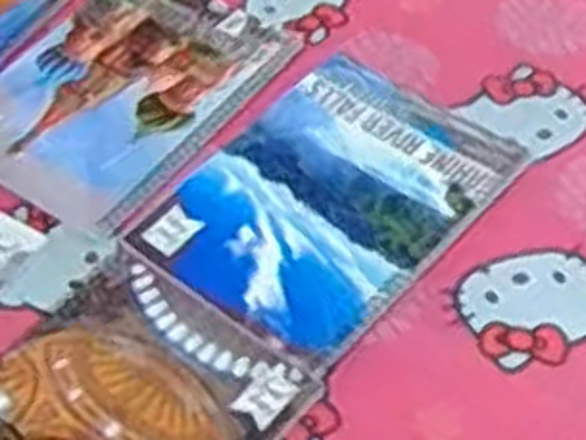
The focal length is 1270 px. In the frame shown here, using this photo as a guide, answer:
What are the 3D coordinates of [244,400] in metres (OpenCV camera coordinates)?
(-0.025, 0.093, 0.655)

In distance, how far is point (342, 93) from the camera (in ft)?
2.586

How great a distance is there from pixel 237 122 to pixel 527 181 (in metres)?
0.179

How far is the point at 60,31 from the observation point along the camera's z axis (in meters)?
0.844

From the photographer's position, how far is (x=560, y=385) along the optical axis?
0.659 metres

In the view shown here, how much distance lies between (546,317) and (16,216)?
0.312 m

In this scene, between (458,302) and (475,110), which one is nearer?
(458,302)

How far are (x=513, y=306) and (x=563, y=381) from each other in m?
0.051

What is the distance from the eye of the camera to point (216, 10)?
2.764 feet

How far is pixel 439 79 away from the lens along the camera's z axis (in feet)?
2.621

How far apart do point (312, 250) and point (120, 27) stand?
228mm

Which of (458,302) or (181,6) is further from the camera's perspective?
(181,6)

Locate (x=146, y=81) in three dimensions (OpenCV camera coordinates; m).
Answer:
(-0.093, -0.088, 0.803)

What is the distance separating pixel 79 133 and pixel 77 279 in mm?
112

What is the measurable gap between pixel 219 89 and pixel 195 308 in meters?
0.168

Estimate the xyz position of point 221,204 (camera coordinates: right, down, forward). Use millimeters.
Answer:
(-42, -9, 739)

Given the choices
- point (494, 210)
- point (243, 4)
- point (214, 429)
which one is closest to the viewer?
point (214, 429)

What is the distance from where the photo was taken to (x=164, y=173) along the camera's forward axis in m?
0.757

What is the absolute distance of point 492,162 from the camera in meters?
0.750

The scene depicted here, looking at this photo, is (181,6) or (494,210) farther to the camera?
(181,6)

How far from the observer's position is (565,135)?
2.499ft

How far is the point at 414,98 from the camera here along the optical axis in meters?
0.784

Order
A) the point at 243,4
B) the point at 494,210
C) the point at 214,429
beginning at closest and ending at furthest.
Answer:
the point at 214,429
the point at 494,210
the point at 243,4
